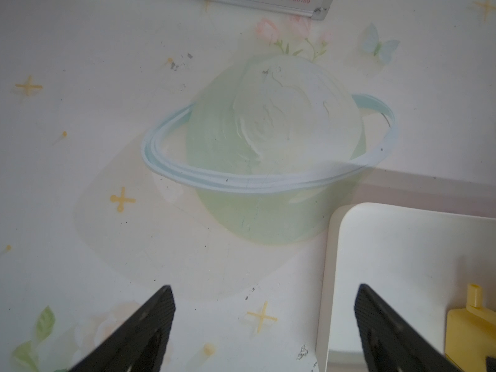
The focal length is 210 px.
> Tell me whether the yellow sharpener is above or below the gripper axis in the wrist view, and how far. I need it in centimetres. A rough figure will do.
down 13
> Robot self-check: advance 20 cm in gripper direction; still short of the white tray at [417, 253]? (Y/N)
N
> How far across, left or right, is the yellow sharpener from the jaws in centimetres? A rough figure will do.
right 22
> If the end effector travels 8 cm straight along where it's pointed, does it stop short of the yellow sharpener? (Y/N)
N
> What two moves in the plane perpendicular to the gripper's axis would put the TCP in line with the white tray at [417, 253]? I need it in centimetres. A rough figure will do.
right 17 / down 9
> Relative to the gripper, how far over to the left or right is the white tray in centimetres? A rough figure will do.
right 17
